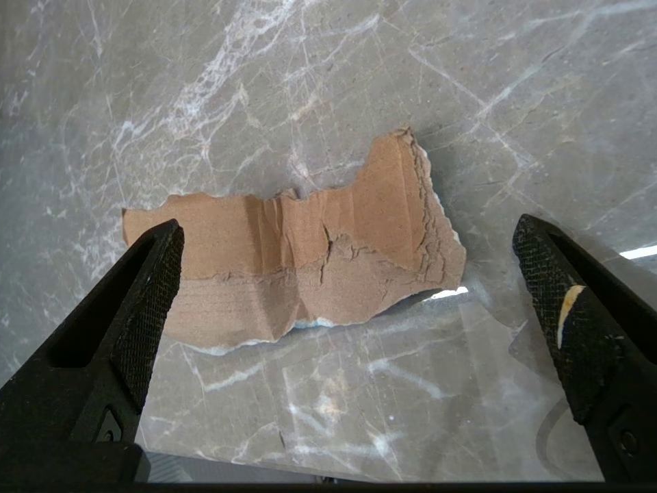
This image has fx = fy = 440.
Please report the distance between the lens and the spot at (134, 120).
Options: 57.2 centimetres | 28.0 centimetres
28.0 centimetres
Please report the distance between the lens and the spot at (383, 51).
Options: 7.4 centimetres | 10.6 centimetres | 15.2 centimetres | 5.1 centimetres
15.2 centimetres
Please report the distance between the lens and the torn brown cardboard scrap located at (296, 268).
Options: 8.3 centimetres | 18.1 centimetres | 26.8 centimetres | 12.3 centimetres
18.1 centimetres
Please report the distance between the lens and the spot at (115, 325).
Options: 7.9 centimetres | 13.1 centimetres
7.9 centimetres
Please report the distance between the lens and the spot at (601, 433).
Options: 17.0 centimetres | 8.2 centimetres | 4.0 centimetres | 1.9 centimetres
8.2 centimetres
Please report the distance between the lens and the spot at (335, 184).
Options: 26.1 centimetres | 16.7 centimetres
16.7 centimetres
Between the spot at (134, 120) and the torn brown cardboard scrap located at (296, 268), how far is it?
Options: 29.6 centimetres | 17.4 centimetres | 10.3 centimetres
17.4 centimetres
i need the depth for the spot at (560, 122)
Options: 48.3 centimetres | 11.6 centimetres | 23.7 centimetres
11.6 centimetres
